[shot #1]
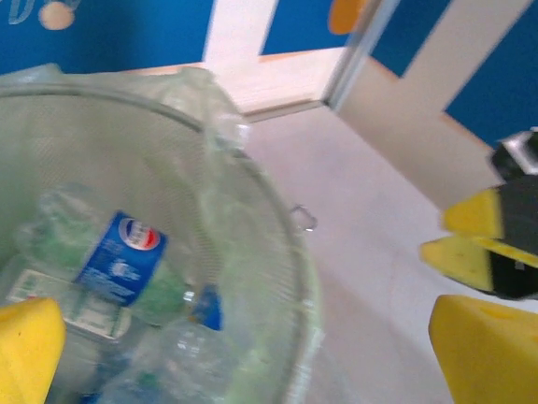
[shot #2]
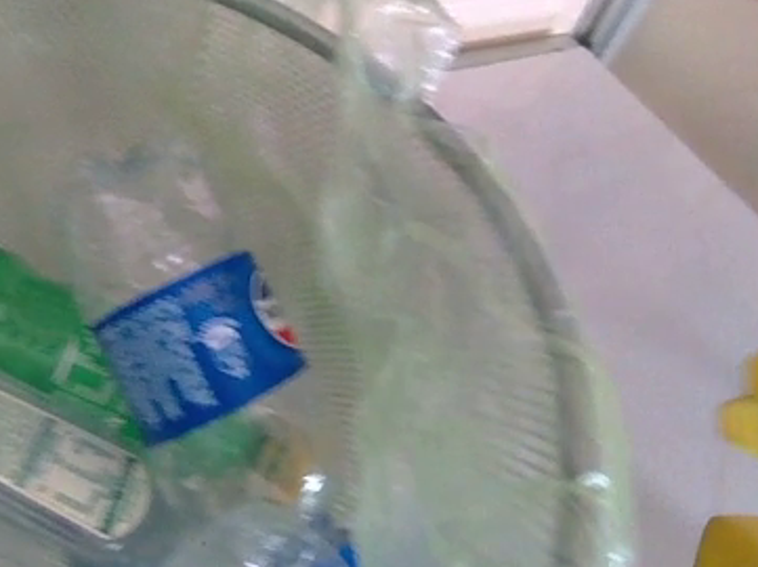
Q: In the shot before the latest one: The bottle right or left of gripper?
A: left
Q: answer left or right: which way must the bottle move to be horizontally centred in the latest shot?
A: right
